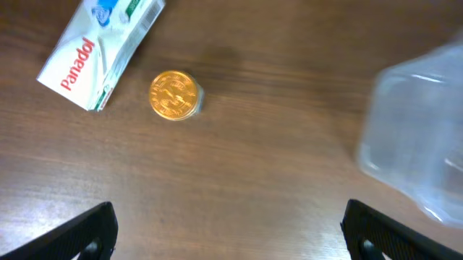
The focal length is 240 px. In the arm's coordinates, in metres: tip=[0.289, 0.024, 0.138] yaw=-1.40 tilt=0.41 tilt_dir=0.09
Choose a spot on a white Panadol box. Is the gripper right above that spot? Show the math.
White Panadol box: pixel (110, 24)
Spot straight below the gripper: (226, 155)
Offset right in the image ~ -0.101 m
Offset up in the image ~ 0.118 m
Image right, in the arm's axes = (cos(yaw), sin(yaw)) = (cos(-1.40), sin(-1.40)) = (0.170, -0.985)
Image up, in the arm's axes = (-sin(yaw), cos(yaw)) = (0.985, 0.170)
Move = offset right * image right + offset up * image up = -0.101 * (0.170, -0.985) + 0.118 * (0.985, 0.170) = (0.099, 0.120) m
Target = tip + move = (0.289, 0.024) + (0.099, 0.120) = (0.388, 0.144) m
Length of the move = sqrt(0.099**2 + 0.120**2) = 0.156 m
Lined up (within 0.02 m)? 0.156 >= 0.02, so no
